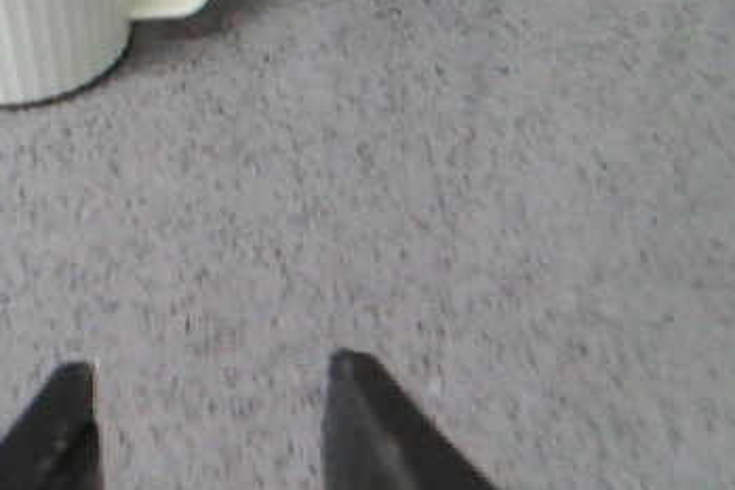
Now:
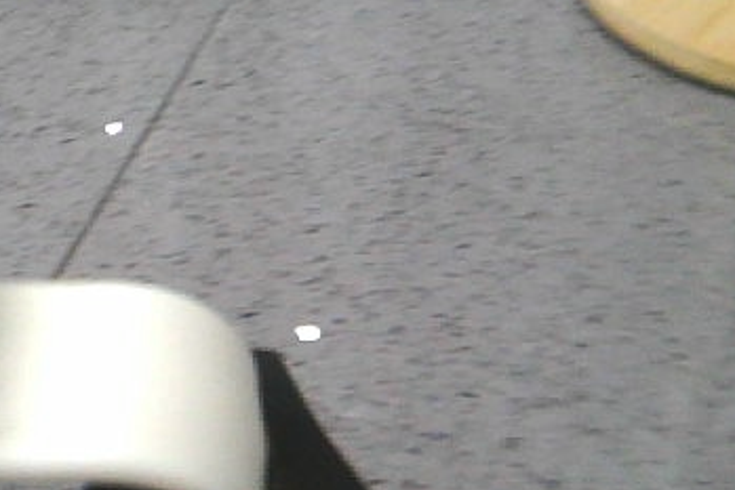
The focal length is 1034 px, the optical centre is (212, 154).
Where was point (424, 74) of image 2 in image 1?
out of view
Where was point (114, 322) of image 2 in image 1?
moved
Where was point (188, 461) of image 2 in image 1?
moved
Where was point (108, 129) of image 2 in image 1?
out of view
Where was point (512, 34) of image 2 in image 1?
out of view
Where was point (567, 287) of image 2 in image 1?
out of view
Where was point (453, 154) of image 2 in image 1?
out of view
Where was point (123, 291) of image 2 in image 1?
moved
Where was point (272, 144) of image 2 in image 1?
out of view
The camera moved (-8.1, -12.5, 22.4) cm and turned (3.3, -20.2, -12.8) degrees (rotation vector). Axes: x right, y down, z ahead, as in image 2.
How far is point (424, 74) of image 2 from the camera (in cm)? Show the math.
Same point in image 1: out of view, so can't triangulate
Estimated depth ≈ 31.2 cm
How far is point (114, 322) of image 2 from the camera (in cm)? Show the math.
Same point in image 1: it moved, so can't triangulate
Estimated depth ≈ 8.4 cm
